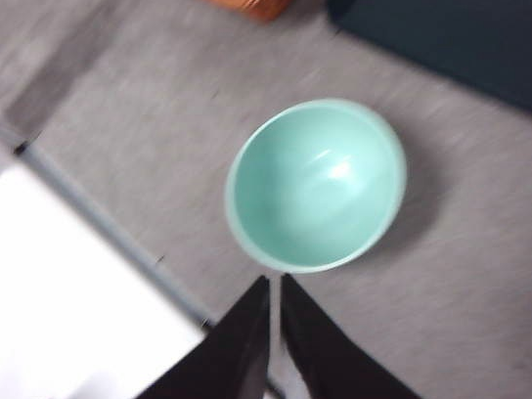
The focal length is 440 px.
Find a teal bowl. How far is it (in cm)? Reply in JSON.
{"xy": [316, 185], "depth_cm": 35.0}
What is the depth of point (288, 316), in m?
0.096
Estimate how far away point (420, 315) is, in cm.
29.5
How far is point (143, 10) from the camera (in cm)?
48.7
